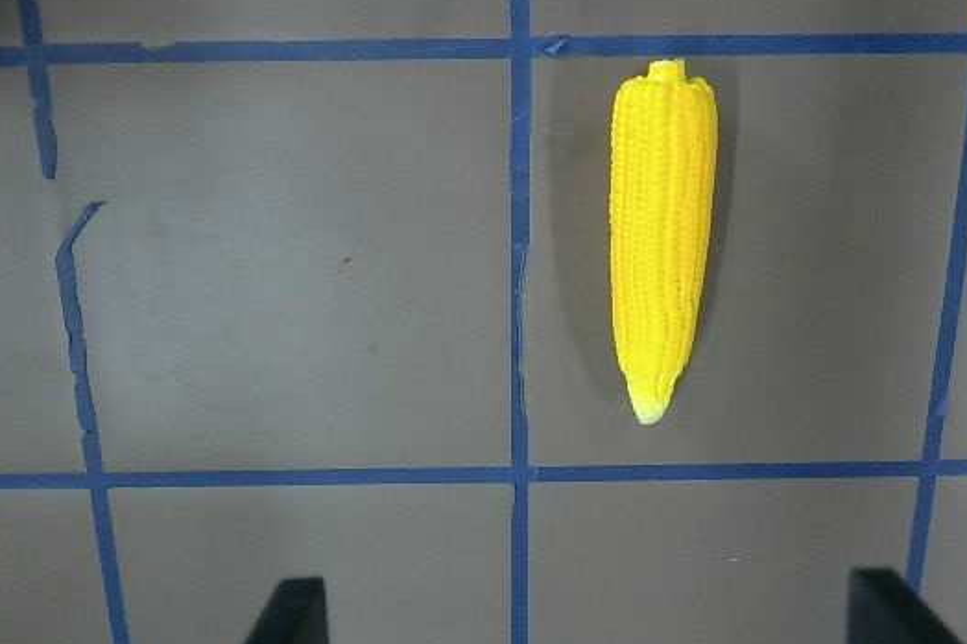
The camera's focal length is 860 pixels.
In the gripper's camera frame: up or down to point at the corn at 665,111?
Nudge it up.
Moving forward 600 mm along where it's aimed, does the hand stay short of the corn at 665,111?
no
Tell me the sideways distance I'd have to cover to line up with the corn at 665,111.
Probably 53 mm right.
